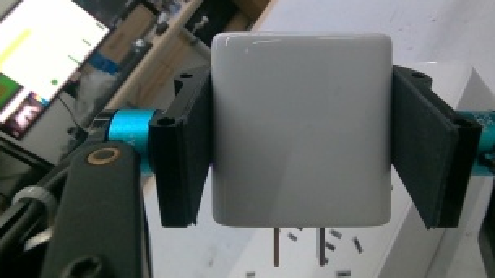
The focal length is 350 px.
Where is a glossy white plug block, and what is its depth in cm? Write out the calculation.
Location: (302, 85)
Opposite edges: (301, 34), (301, 226)
Apparent size = 226 - 34 = 192 px
Physical size ~ 4.4 cm
Depth = focal length * physical size / apparent size = 350 * 4.4 / 192 = 8.0 cm
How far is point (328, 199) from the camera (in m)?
0.08
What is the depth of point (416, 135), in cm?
7.4
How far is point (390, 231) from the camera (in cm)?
15.0
